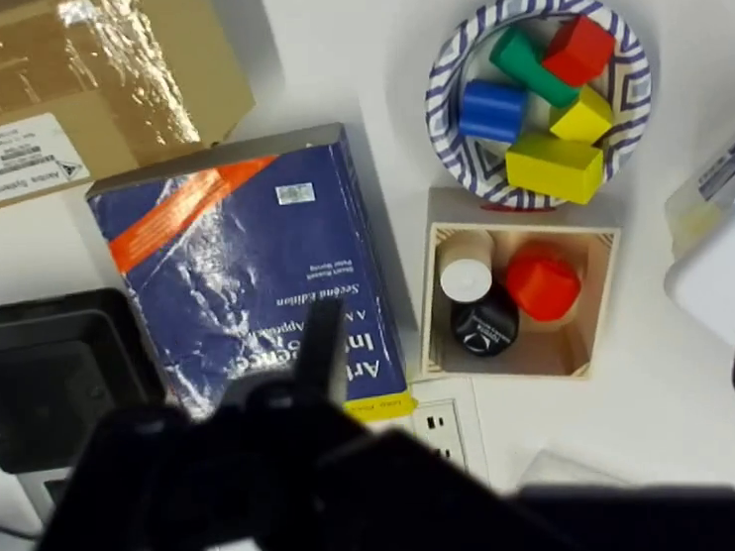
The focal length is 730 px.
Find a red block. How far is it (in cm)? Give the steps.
Location: (581, 51)
Edge pixels: (560, 78), (598, 26)
Size in the image = sqrt((598 - 560)^2 + (78 - 26)^2) = 64 px
True size: about 3.9 cm
Depth = focal length * true size / size in the image = 730 * 3.9 / 64 = 44.5 cm
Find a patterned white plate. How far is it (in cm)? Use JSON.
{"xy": [444, 106], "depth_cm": 49.6}
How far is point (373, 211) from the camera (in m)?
0.570
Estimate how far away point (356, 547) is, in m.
0.095
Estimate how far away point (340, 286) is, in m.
0.552
